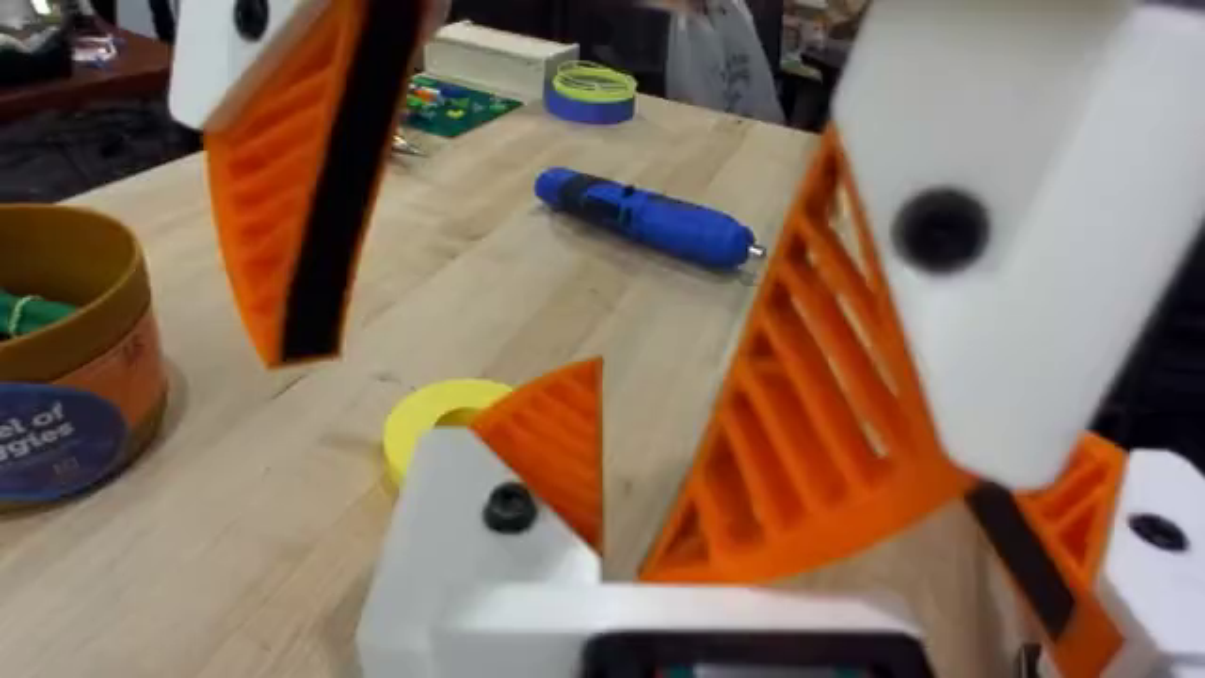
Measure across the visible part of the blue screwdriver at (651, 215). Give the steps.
Actual size: about 4.5 cm
Edge pixels: (642, 244), (658, 194)
Size in the image = sqrt((658 - 642)^2 + (244 - 194)^2) = 52 px
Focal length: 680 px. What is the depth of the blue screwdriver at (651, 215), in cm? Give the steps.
Distance from the camera = focal length * actual size / size in the image = 680 * 4.5 / 52 = 58.8 cm
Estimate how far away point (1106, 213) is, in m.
0.090
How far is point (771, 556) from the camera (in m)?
0.130
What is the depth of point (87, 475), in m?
0.327
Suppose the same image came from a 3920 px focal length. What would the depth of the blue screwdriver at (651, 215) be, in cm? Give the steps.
Distance from the camera = focal length * actual size / size in the image = 3920 * 4.5 / 52 = 339.2 cm
